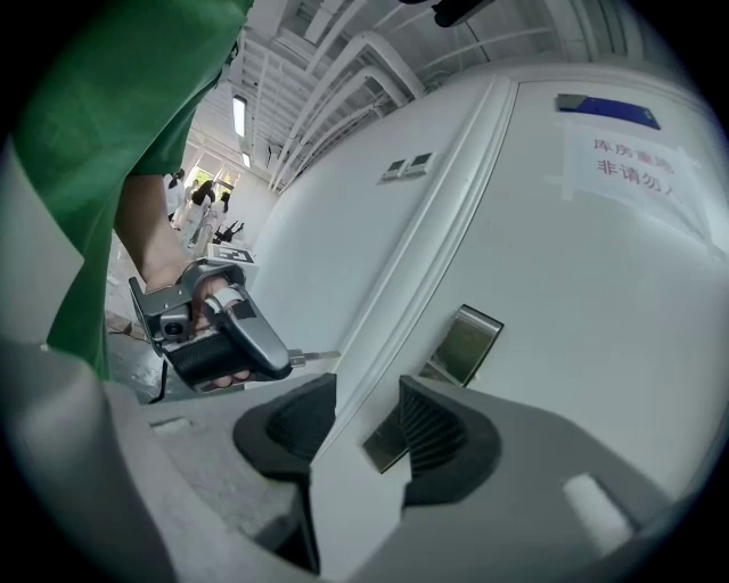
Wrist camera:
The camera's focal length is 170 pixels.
<question>Which one is less deep in the scene, the surface at <375, 195> or the surface at <319, 136>?</question>
<answer>The surface at <375, 195>.</answer>
<question>How far is the surface at <291, 257> from me, looking through this camera?</question>
<answer>Approx. 1018 mm.</answer>
<question>What's the distance from my viewpoint to the surface at <324, 137>?</question>
<answer>Approx. 1423 mm.</answer>
<question>Depth check: which is nearer the camera, the surface at <218, 298> or the surface at <424, 179>?</question>
<answer>The surface at <218, 298>.</answer>
<question>How far does the camera sit from the surface at <458, 228>?</question>
<answer>Approx. 293 mm.</answer>
<question>Measure the surface at <375, 195> to the surface at <291, 257>, straight line.</question>
<answer>Approx. 692 mm.</answer>
